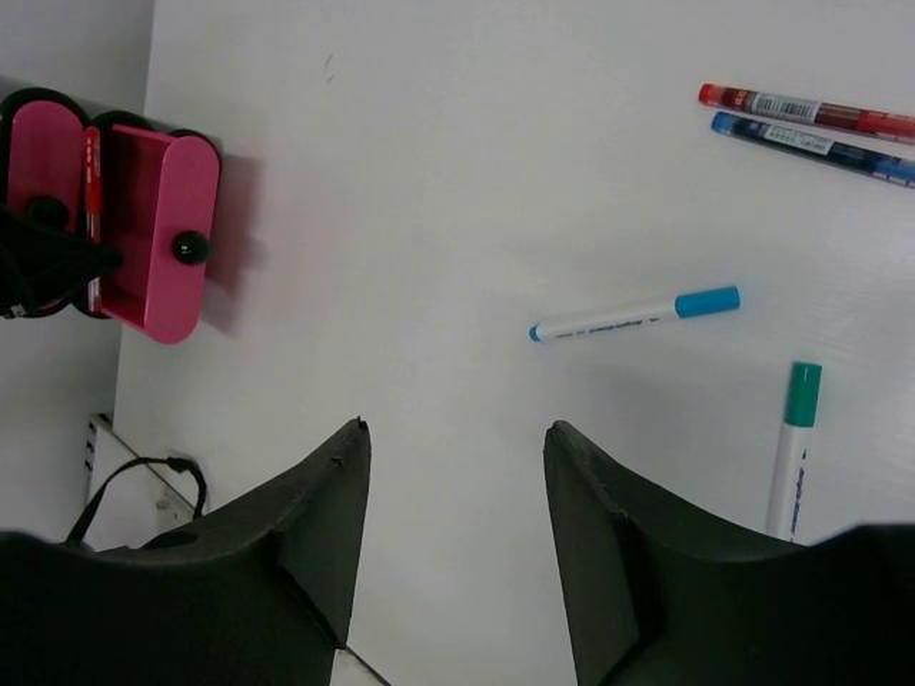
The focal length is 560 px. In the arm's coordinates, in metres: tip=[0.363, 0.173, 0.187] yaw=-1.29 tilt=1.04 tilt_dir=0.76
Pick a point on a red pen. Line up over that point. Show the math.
Red pen: pixel (868, 122)
Spot straight below the gripper: (685, 393)
Error right in the image: about 0.085 m
Error up in the image: about 0.124 m
Image right, in the arm's axes = (cos(yaw), sin(yaw)) = (cos(-1.29), sin(-1.29)) = (0.277, -0.961)
Image up, in the arm's axes = (-sin(yaw), cos(yaw)) = (0.961, 0.277)
Move = error right * image right + error up * image up = 0.085 * (0.277, -0.961) + 0.124 * (0.961, 0.277) = (0.143, -0.047) m
New position = tip + move = (0.363, 0.173) + (0.143, -0.047) = (0.506, 0.126) m
Distance to move = sqrt(0.143^2 + (-0.047)^2) = 0.151 m
Lined up before the move (within 0.02 m)? 0.151 >= 0.02, so no
